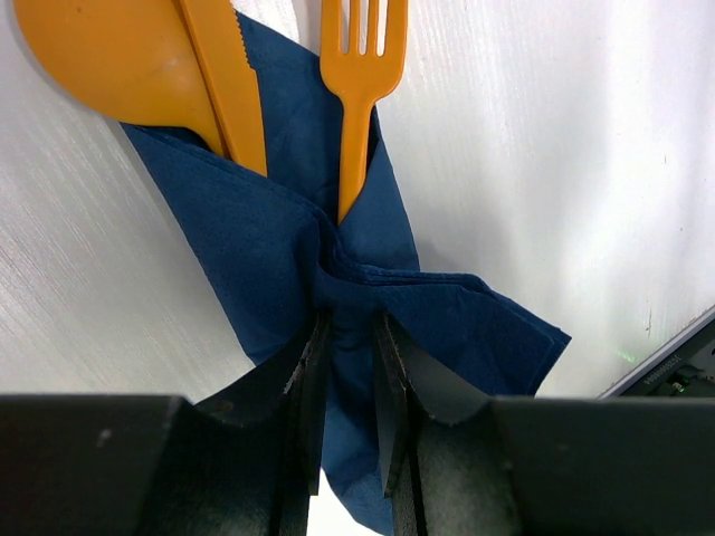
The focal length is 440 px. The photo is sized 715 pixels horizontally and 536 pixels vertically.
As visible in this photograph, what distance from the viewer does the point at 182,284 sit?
132 mm

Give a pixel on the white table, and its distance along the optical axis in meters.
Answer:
(536,134), 0.174 meters

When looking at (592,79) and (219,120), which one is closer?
(219,120)

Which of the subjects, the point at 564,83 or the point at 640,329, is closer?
the point at 564,83

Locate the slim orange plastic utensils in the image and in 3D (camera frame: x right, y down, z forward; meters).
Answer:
(355, 156), at (-0.001, -0.033, 0.127)

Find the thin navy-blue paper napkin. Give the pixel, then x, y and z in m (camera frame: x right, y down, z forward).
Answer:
(256, 235), at (-0.029, -0.010, 0.127)

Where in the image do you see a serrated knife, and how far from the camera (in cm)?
[221,67], 10.6 cm

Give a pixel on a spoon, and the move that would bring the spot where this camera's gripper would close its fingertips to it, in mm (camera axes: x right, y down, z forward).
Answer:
(106, 56), offset (-53, -66, -53)

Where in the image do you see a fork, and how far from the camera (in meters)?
(363, 56), 0.120 meters

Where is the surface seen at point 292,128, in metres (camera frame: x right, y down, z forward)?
(-0.019, -0.041, 0.126)

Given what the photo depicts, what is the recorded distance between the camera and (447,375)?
91 mm

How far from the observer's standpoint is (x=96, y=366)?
0.129 meters

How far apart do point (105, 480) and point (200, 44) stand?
0.100m

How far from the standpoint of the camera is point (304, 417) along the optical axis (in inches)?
3.30

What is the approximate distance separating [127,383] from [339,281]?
7.3cm

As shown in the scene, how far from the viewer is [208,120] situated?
0.364 feet

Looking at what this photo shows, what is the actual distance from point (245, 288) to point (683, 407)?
0.380ft

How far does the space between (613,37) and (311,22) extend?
5.07 inches

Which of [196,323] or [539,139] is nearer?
[196,323]

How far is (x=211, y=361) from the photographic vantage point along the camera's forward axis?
0.145m

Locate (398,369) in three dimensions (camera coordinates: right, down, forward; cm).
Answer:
(0.8, 2.1, 9.4)

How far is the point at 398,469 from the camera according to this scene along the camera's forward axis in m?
0.075

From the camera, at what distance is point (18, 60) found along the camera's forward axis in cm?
9.7
